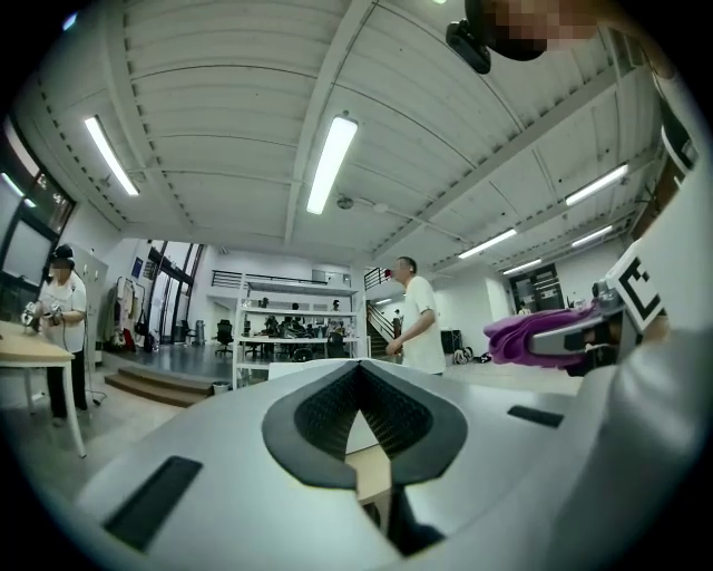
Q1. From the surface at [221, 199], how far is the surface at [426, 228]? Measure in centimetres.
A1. 341cm

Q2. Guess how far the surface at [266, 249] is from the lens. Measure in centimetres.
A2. 298cm

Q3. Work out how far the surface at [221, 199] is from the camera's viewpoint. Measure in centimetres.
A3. 191cm

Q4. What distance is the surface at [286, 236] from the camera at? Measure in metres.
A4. 2.72m

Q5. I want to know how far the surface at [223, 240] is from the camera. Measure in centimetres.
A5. 260cm

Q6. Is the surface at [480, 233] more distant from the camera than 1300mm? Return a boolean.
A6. true

